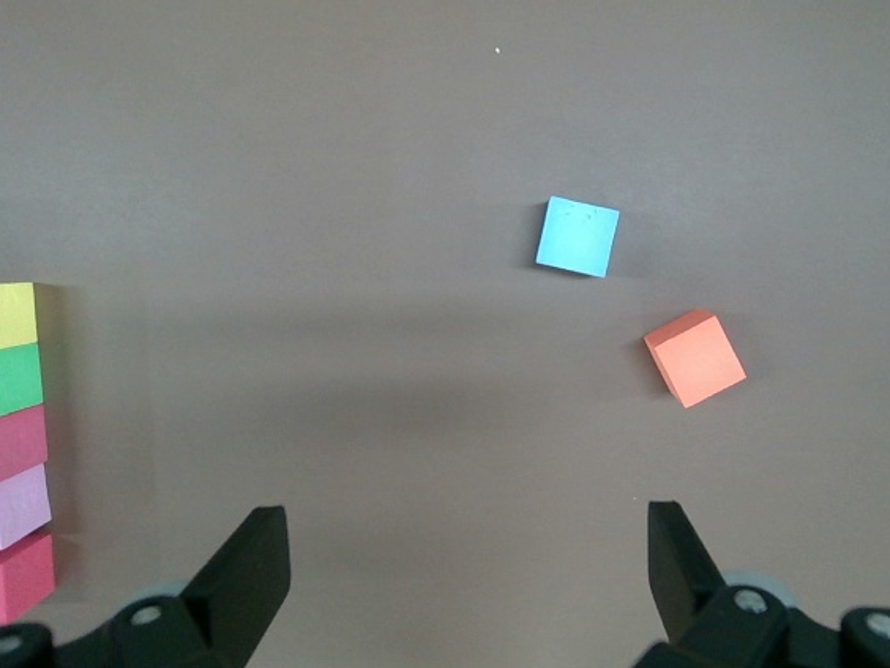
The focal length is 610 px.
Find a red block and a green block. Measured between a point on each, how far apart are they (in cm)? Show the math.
Red block: at (26, 564), depth: about 58.6 cm
Green block: at (19, 360), depth: about 58.3 cm
Gap across the image: about 19.7 cm
Depth gap = 58.6 - 58.3 = 0.3 cm
Straight-line distance = sqrt(gap across the image^2 + depth gap^2) = sqrt(19.7^2 + 0.3^2) = 19.7 cm
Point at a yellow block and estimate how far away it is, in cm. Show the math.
Position in the image: (19, 329)
Edge pixels: (18, 283), (18, 345)
Size in pixels = 345 - 283 = 62 px
Physical size: about 5.9 cm
Distance from the camera = focal length * physical size / size in pixels = 610 * 5.9 / 62 = 58.0 cm
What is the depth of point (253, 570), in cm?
12.8
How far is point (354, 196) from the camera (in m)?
0.587
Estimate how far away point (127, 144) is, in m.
0.588
